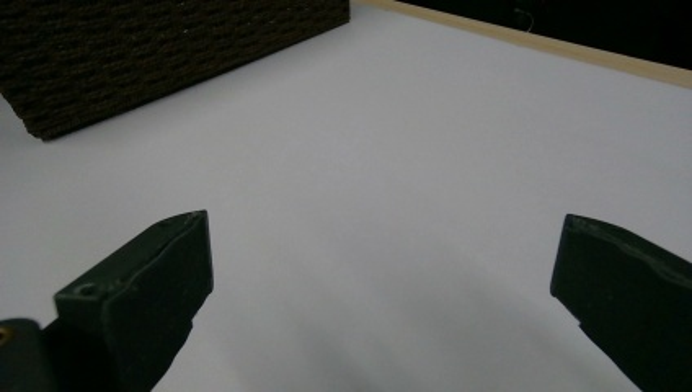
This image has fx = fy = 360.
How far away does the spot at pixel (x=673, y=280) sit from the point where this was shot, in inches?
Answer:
2.5 inches
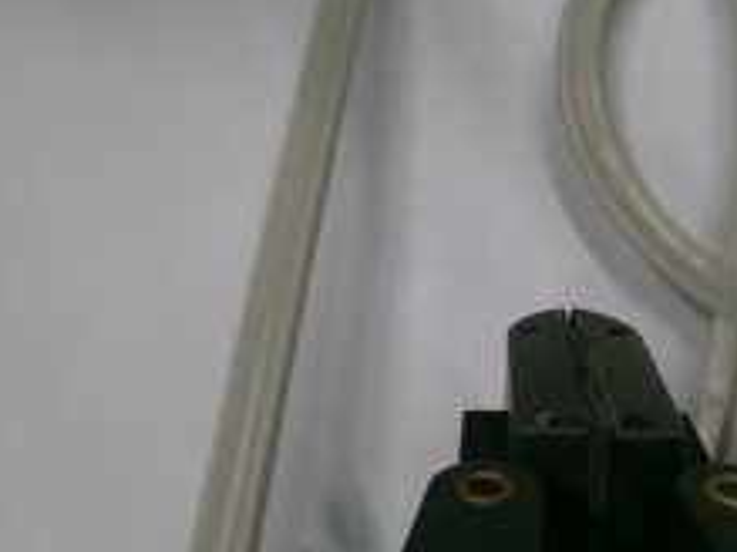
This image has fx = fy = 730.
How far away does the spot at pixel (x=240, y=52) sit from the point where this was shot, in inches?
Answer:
8.2 inches
